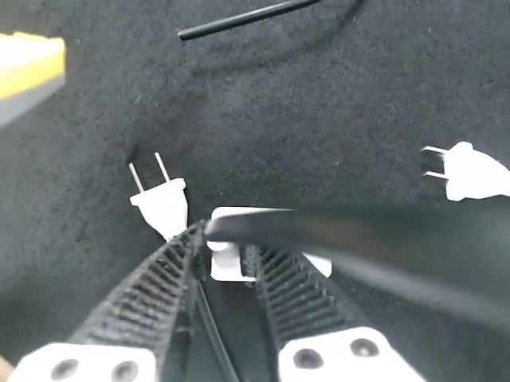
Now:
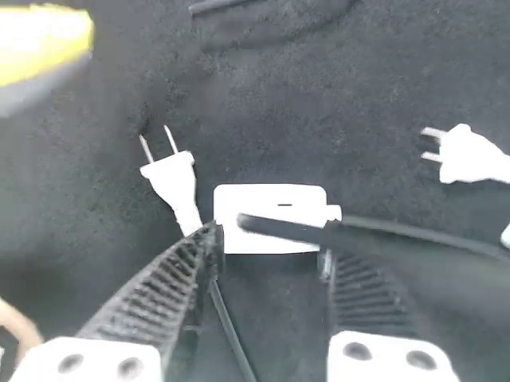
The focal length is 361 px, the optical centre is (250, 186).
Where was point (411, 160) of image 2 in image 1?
[414, 179]
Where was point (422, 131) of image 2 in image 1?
[423, 149]
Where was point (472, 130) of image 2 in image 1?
[474, 148]
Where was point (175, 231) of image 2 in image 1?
hidden
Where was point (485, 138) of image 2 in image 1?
[488, 155]
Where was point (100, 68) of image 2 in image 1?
[88, 95]
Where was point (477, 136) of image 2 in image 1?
[480, 153]
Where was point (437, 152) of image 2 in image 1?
[441, 169]
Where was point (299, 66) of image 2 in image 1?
[292, 87]
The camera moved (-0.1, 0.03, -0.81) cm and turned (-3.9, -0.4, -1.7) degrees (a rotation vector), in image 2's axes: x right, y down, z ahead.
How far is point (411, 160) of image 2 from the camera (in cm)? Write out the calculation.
Match in image 1: (414, 179)
Lens distortion: small
Corrected for the turn = (414, 179) rotated by (3.9, 0.4, 1.7) degrees = (418, 159)
Disparity in x = 418 - 411 = 7 px, too small to triangulate
Depth by eye ≈ 16.7 cm
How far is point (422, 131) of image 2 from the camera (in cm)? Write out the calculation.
Match in image 1: (423, 149)
Lens distortion: small
Corrected for the turn = (423, 149) rotated by (3.9, 0.4, 1.7) degrees = (429, 129)
Disparity in x = 429 - 422 = 7 px, too small to triangulate
Depth by eye ≈ 16.7 cm
